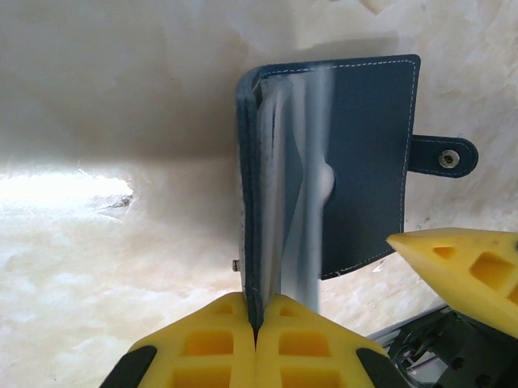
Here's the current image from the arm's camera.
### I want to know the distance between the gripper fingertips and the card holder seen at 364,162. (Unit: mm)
87

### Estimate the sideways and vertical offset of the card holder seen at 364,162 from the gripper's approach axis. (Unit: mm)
right 49, up 23

